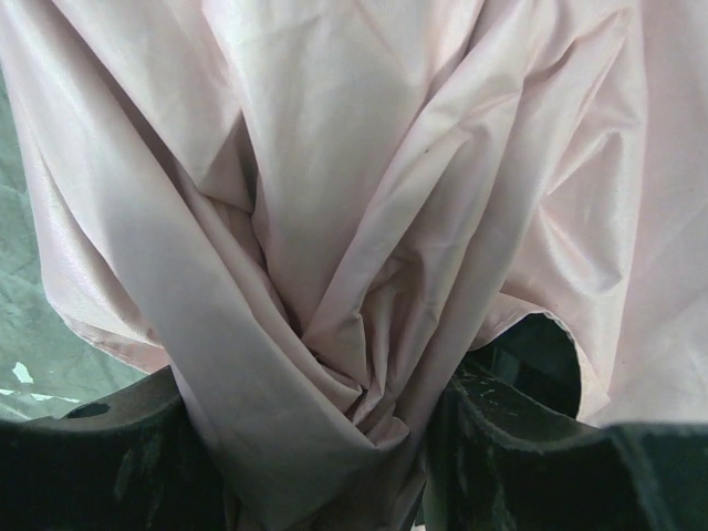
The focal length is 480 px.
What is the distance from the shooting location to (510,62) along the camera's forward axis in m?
0.072

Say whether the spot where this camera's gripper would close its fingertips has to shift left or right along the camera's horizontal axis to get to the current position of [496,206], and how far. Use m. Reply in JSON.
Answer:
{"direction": "right", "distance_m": 0.029}

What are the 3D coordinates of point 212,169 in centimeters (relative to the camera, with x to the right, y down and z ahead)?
(-2.2, -1.5, 7.5)

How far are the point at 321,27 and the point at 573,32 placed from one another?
0.144 feet

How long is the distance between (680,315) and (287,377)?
84 mm

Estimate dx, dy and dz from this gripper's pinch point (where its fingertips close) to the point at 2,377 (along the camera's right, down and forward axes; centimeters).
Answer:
(-12.3, 2.3, 2.4)

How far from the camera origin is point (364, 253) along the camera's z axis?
77mm

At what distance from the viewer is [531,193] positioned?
81 millimetres

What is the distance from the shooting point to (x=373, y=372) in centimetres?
8.8

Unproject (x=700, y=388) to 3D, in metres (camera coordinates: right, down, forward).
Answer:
(0.075, 0.026, 0.100)

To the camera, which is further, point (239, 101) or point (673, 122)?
point (673, 122)

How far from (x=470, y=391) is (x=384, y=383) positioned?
0.050ft

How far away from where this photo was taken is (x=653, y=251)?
10.2 cm

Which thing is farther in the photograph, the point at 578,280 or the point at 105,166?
the point at 578,280

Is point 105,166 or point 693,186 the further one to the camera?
point 693,186

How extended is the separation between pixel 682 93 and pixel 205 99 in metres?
0.093

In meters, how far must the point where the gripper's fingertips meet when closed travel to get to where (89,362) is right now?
0.093

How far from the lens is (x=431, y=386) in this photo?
0.287 ft

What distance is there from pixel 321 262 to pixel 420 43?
3.7 cm

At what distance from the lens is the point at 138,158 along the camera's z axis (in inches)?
2.79

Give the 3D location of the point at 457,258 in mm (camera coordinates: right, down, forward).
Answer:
(18, -1, 81)

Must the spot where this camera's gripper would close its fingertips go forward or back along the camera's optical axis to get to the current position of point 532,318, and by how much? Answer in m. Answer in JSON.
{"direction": "back", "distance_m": 0.054}

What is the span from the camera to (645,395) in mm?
106

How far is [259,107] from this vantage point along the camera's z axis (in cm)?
6.9
